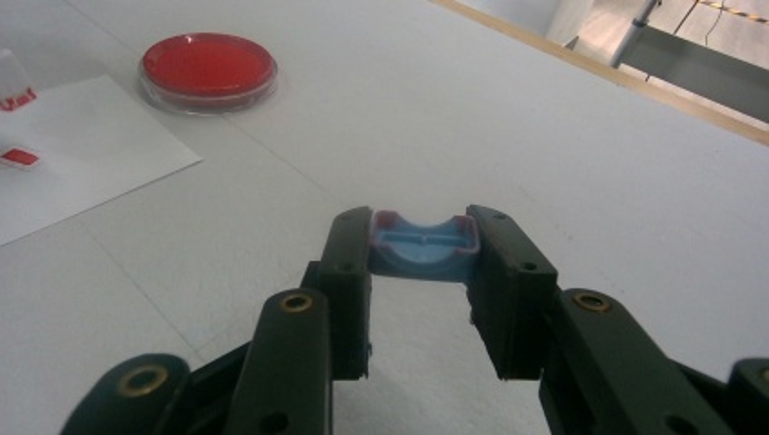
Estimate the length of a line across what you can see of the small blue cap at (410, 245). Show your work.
Actual span ≈ 2.2 cm
Edge pixels: (371, 243), (477, 250)
Span in pixels = √((477 − 371)² + (250 − 243)²) = 106 px
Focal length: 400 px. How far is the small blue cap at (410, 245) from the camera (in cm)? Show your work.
Depth = focal length × actual span / span in pixels = 400 × 2.2 / 106 = 8.3 cm
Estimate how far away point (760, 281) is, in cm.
20.8
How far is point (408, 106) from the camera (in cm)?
27.2
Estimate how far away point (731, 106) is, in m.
1.31
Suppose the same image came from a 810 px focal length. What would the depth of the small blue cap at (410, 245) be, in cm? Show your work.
Depth = focal length × actual span / span in pixels = 810 × 2.2 / 106 = 16.8 cm
